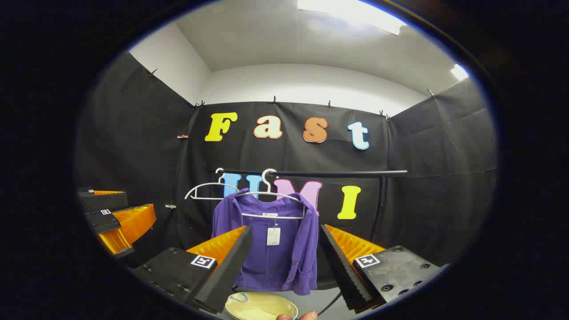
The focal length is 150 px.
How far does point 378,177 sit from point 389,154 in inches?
42.74

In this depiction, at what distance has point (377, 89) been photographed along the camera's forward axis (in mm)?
1380

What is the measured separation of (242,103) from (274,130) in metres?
0.44

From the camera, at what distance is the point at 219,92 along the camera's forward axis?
52.37 inches

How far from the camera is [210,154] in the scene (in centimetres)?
104.0

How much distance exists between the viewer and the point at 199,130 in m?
1.07

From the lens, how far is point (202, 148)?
104.8 cm

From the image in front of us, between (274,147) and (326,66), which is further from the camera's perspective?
(326,66)

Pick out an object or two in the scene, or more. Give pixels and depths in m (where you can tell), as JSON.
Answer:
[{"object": "black rail", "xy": [337, 174], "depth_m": 0.353}, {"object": "empty white hanger", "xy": [209, 188]}, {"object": "purple shirt", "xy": [276, 258], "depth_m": 0.459}, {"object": "laundry hamper", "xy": [260, 306]}]

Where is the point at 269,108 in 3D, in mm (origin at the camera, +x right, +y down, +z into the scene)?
(-138, -540, 1138)

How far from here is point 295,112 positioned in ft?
3.73

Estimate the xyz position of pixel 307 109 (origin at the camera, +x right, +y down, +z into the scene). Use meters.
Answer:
(0.192, -0.541, 1.146)

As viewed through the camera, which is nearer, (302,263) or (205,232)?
(302,263)

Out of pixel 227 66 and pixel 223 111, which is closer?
pixel 223 111

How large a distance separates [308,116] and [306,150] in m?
0.35

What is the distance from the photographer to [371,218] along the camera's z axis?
3.075ft

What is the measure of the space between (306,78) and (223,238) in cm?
181.2

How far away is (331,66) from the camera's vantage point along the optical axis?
4.942 feet
